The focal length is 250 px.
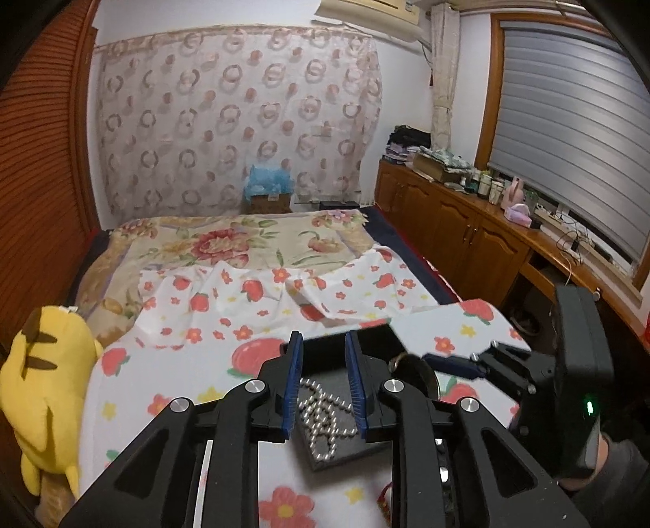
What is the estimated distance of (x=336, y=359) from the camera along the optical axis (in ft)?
0.911

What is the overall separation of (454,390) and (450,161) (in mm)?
1630

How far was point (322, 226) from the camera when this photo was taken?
1251 mm

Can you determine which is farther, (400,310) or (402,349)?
(400,310)

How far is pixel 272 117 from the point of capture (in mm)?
1596

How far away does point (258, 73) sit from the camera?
1.334 m

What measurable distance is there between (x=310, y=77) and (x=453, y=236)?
157.3 cm

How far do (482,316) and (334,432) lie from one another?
338 millimetres

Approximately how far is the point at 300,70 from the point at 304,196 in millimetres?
1083

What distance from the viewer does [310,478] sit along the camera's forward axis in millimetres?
179

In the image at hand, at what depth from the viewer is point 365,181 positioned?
2.153 meters

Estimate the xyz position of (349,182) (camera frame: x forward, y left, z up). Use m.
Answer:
(2.054, -0.214, 0.816)

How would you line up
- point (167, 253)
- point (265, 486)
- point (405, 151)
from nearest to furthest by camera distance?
point (265, 486) → point (167, 253) → point (405, 151)

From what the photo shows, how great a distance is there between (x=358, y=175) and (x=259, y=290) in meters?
1.678

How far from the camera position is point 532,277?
93.6cm

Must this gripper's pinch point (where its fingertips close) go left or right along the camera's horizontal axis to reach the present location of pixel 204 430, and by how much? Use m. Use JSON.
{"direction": "left", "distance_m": 0.036}

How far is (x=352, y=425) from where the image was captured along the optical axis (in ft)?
0.738

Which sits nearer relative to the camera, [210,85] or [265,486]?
[265,486]

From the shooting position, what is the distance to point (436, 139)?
5.569 feet

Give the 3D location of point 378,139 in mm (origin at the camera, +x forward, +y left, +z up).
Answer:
(1941, -471, 1214)

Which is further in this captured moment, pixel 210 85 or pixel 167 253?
pixel 210 85

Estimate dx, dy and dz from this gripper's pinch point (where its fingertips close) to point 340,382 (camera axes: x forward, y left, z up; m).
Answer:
(0.143, -0.018, -0.089)

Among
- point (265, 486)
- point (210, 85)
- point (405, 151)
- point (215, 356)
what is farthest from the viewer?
point (405, 151)

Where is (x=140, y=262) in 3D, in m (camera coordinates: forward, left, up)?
(0.796, 0.731, 0.053)

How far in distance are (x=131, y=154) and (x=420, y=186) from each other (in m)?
2.234

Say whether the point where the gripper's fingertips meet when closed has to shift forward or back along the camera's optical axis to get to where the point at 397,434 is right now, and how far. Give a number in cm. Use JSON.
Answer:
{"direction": "back", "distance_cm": 6.8}

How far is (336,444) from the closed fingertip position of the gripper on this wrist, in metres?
0.151
